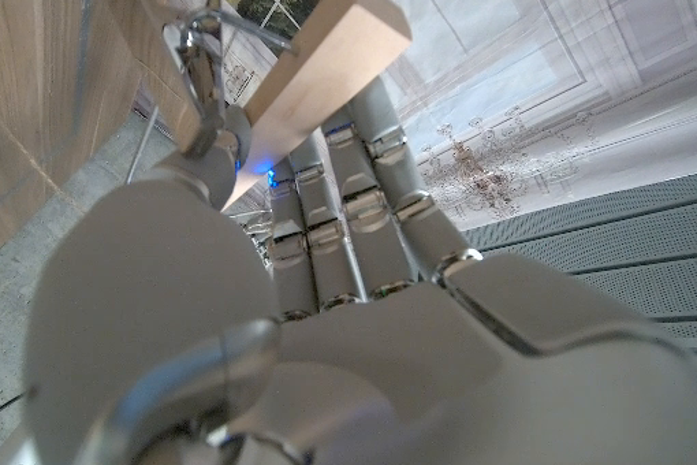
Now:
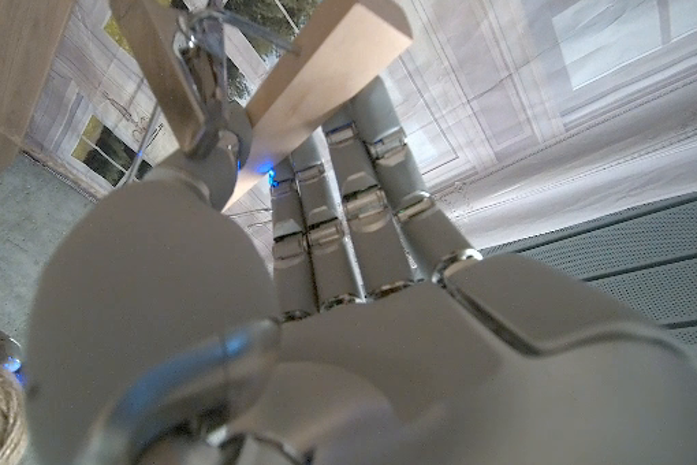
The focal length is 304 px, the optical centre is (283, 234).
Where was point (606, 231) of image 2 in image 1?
out of view
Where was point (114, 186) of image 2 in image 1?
hidden
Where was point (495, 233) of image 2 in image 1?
[625, 174]
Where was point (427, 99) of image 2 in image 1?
[552, 10]
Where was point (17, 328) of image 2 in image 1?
hidden
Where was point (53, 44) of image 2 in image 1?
[163, 0]
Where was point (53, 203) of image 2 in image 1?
[158, 155]
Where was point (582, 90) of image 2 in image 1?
out of view
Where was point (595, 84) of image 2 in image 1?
out of view
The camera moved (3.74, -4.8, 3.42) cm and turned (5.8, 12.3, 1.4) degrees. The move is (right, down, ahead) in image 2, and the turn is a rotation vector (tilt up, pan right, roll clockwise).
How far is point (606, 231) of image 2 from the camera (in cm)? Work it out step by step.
In image 1: out of view, so can't triangulate
Depth by eye ≈ 116.4 cm
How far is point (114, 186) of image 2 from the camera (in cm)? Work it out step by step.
In image 1: hidden, so can't triangulate
Depth by eye ≈ 82.6 cm
